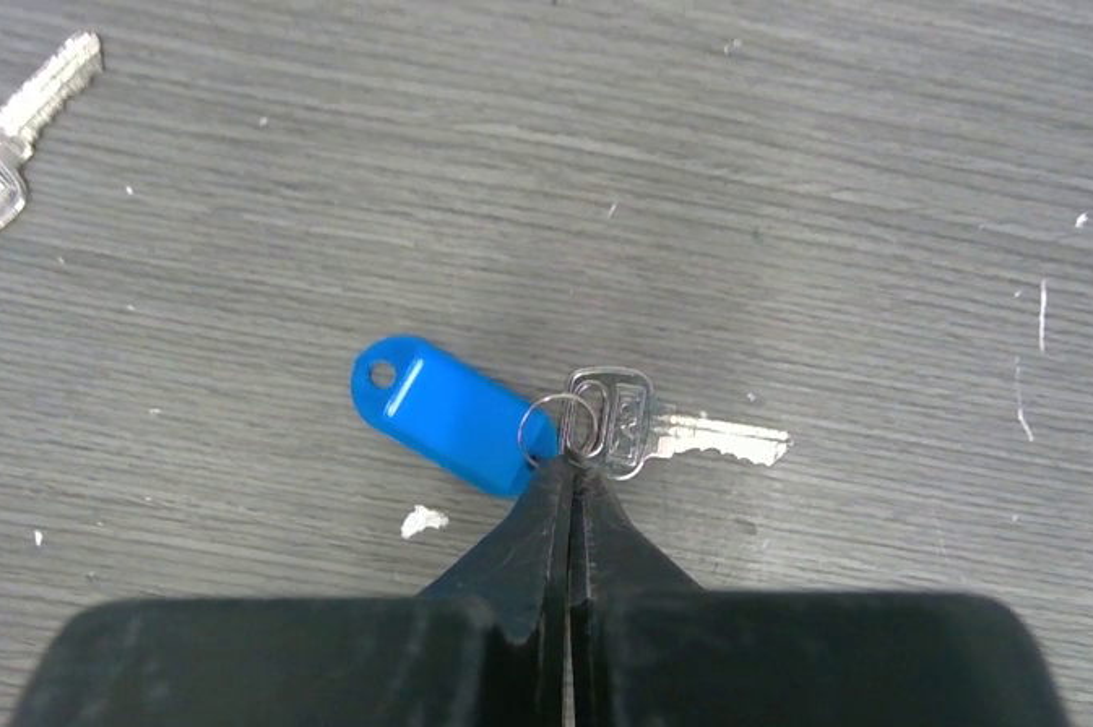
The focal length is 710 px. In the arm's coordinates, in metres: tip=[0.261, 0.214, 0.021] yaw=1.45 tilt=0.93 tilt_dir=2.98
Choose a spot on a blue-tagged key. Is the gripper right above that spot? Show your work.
Blue-tagged key: pixel (429, 401)
Going straight down, the gripper lands at: (570, 480)
Error right in the picture ~ -0.031 m
Error up in the picture ~ 0.017 m
Picture right, in the arm's axes = (cos(yaw), sin(yaw)) = (cos(1.45), sin(1.45)) = (0.121, 0.993)
Picture up, in the arm's axes = (-sin(yaw), cos(yaw)) = (-0.993, 0.121)
Move = error right * picture right + error up * picture up = -0.031 * (0.121, 0.993) + 0.017 * (-0.993, 0.121) = (-0.021, -0.029) m
Goal = tip + move = (0.261, 0.214) + (-0.021, -0.029) = (0.240, 0.185) m
Length of the move = sqrt((-0.021)**2 + (-0.029)**2) = 0.036 m
Lined up (within 0.02 m)? 0.036 >= 0.02, so no
